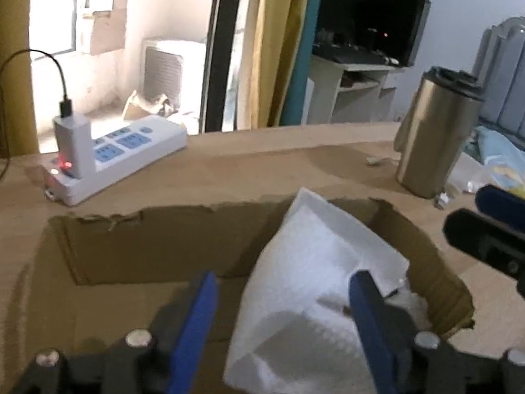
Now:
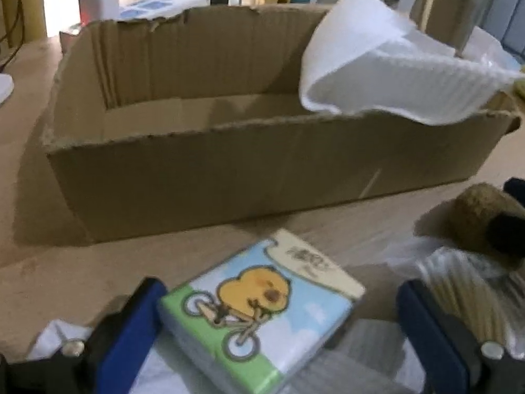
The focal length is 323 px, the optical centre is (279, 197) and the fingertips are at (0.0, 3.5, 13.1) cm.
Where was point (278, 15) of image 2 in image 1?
[233, 210]
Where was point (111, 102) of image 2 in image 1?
[80, 281]
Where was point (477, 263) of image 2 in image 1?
out of view
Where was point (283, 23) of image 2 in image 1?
[239, 217]
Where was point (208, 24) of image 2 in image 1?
[164, 221]
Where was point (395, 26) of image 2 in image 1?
[338, 265]
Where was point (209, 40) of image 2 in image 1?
[167, 234]
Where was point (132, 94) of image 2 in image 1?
[99, 277]
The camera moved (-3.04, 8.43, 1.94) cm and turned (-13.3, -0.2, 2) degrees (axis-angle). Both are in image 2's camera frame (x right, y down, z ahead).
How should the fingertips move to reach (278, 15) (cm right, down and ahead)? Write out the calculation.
In image 1: (233, 210)
Lens distortion: too large to triangulate
Depth by eye ≈ 19.7 cm
Right of the camera ≈ -0.1 cm
Down from the camera ≈ -12.5 cm
From the fingertips = (right, down, depth) - fingertips = (-0.1, -12.5, 19.7) - (0.0, 3.5, 13.1) = (-0.1, -16.0, 6.6) cm
Between the fingers? no
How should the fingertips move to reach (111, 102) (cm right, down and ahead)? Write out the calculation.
In image 1: (80, 281)
Lens distortion: too large to triangulate
Depth by eye ≈ 19.5 cm
Right of the camera ≈ -11.7 cm
Down from the camera ≈ -6.5 cm
From the fingertips = (right, down, depth) - fingertips = (-11.7, -6.5, 19.5) - (0.0, 3.5, 13.1) = (-11.7, -10.0, 6.4) cm
Between the fingers? no
